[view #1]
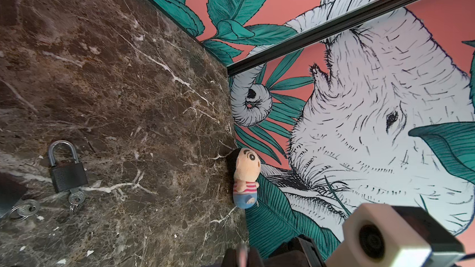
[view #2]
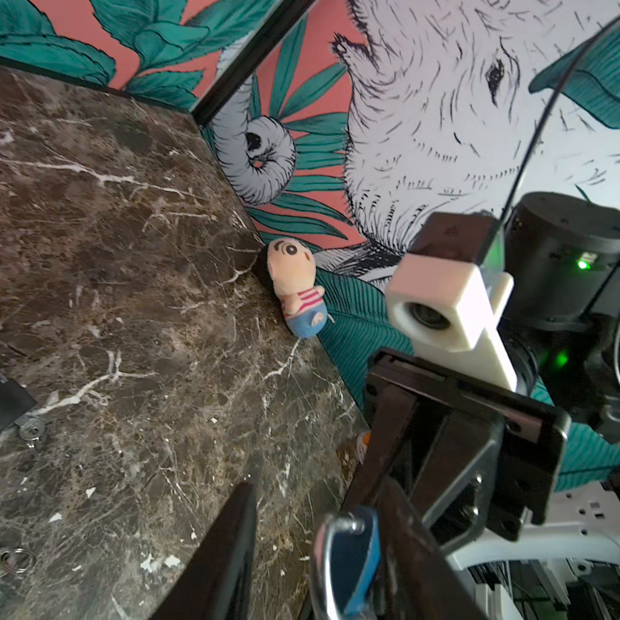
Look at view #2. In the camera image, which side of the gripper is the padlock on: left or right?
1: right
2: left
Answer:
2
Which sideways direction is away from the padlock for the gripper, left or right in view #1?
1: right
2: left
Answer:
1
